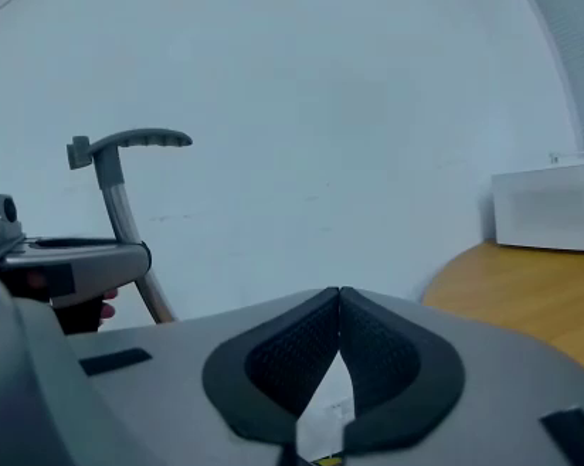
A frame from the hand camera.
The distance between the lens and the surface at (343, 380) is 56.6 centimeters.
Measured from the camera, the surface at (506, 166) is 54.7 centimeters away.
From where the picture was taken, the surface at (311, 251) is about 49.3 centimeters away.
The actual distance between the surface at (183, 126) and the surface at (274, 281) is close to 38.8 centimeters.
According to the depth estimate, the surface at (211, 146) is 42.9 centimeters from the camera.
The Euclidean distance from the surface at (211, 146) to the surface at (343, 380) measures 69.0 centimeters.
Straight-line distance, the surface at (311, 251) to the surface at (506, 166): 84.6 centimeters.
